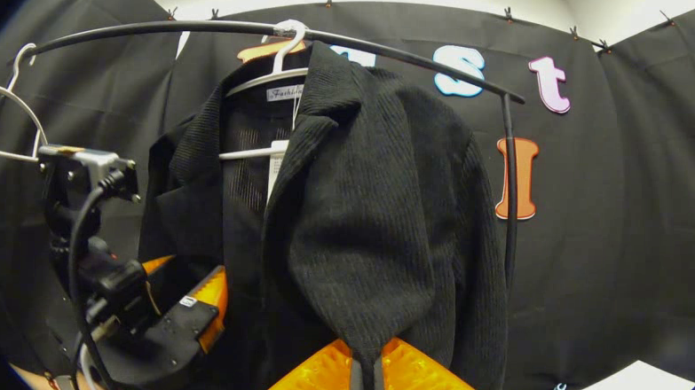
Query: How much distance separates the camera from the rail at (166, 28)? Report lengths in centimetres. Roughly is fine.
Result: 26
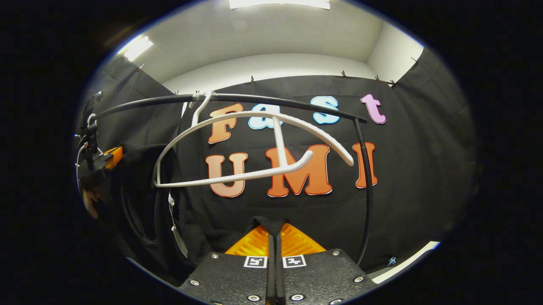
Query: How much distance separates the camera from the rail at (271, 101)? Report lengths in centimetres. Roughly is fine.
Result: 27
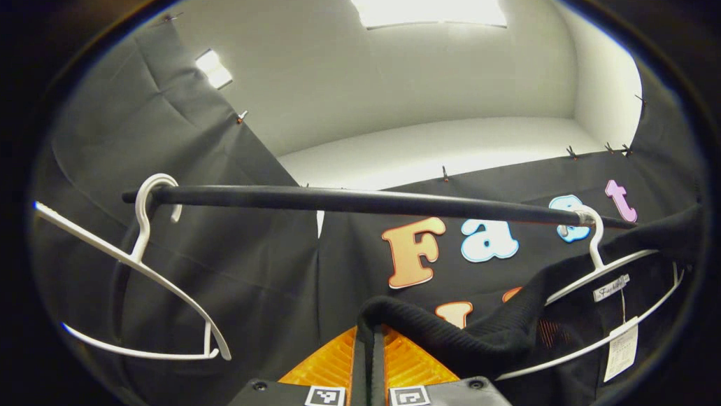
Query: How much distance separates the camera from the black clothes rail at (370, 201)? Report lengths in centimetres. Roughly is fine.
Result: 16
